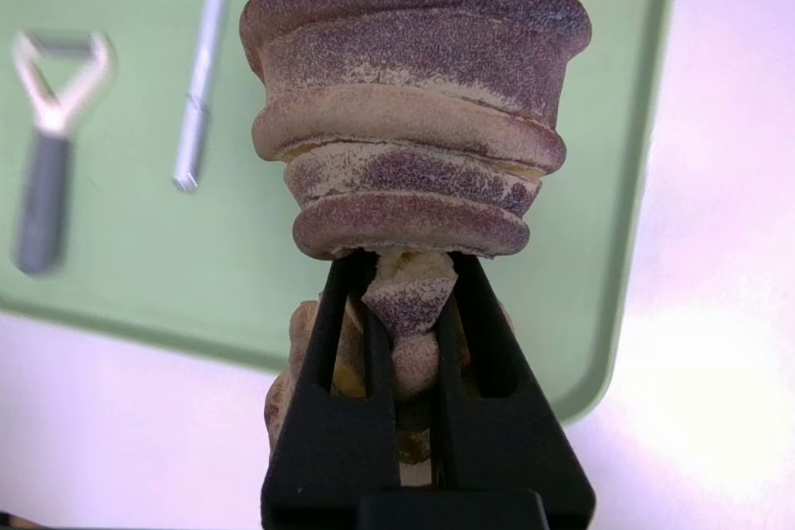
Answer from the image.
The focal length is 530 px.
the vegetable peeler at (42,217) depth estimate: 31.0 cm
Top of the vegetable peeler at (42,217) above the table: 2.4 cm
